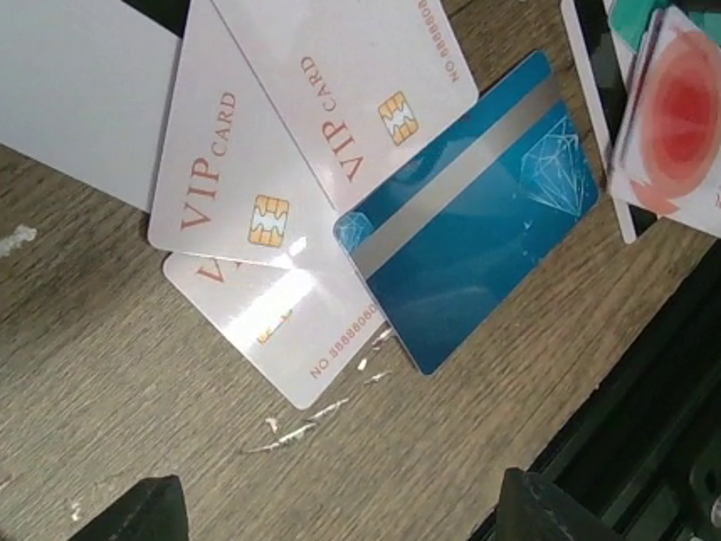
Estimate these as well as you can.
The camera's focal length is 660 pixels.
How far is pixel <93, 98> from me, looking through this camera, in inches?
Close to 5.1 inches.

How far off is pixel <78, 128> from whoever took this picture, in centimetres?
About 12.9 centimetres from the camera.

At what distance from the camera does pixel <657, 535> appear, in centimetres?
The camera is 26.6 centimetres from pixel <657, 535>.

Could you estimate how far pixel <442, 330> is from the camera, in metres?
Roughly 0.189 metres from the viewpoint.

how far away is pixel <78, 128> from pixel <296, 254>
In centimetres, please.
Close to 5.6 centimetres.

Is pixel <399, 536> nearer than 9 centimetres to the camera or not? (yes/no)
No.

